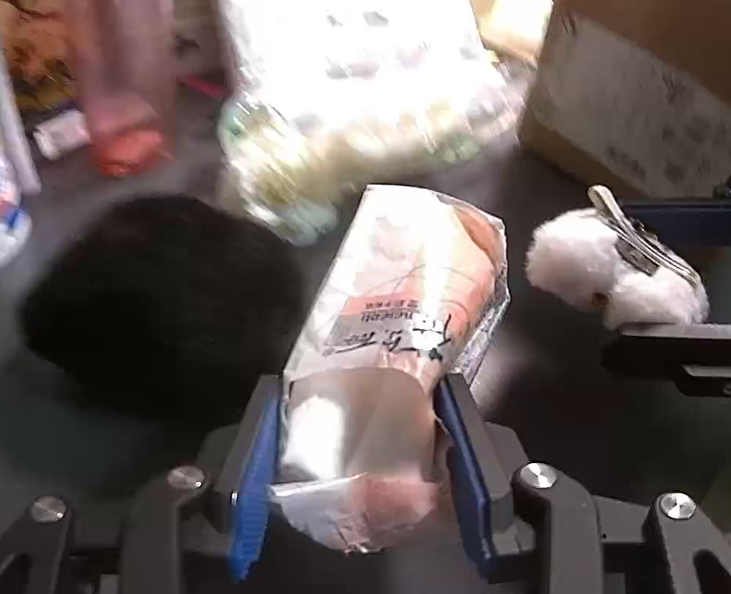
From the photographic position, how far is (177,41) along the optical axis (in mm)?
302

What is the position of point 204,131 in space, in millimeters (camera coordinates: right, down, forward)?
(-102, -104, 277)

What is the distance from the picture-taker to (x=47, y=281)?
13.0 centimetres

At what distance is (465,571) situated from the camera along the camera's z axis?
0.412ft

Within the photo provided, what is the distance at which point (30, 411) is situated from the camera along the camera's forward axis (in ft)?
0.466

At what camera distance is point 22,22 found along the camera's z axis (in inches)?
8.64

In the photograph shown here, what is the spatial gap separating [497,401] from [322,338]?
0.081 m

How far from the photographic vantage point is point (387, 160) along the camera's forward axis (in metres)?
0.210

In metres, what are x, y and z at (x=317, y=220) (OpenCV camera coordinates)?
(-0.022, -0.035, 0.217)

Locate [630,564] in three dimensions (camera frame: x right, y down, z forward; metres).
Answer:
(0.048, 0.050, 0.068)

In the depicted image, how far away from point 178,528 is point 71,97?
337mm

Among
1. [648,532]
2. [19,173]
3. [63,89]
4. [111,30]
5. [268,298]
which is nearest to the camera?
[648,532]

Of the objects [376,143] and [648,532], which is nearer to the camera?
[648,532]

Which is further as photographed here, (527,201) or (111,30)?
(527,201)

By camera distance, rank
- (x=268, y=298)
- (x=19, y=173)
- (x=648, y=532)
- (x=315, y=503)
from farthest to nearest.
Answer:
(x=19, y=173)
(x=268, y=298)
(x=315, y=503)
(x=648, y=532)

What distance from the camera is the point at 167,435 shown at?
147mm

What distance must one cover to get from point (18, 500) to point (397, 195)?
0.556ft

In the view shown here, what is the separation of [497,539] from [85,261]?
134mm

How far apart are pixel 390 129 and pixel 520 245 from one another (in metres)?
0.085

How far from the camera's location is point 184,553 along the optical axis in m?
0.066

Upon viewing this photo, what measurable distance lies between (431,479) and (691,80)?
8.81 inches

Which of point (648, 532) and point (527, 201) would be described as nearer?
point (648, 532)

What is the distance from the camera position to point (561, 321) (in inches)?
7.73
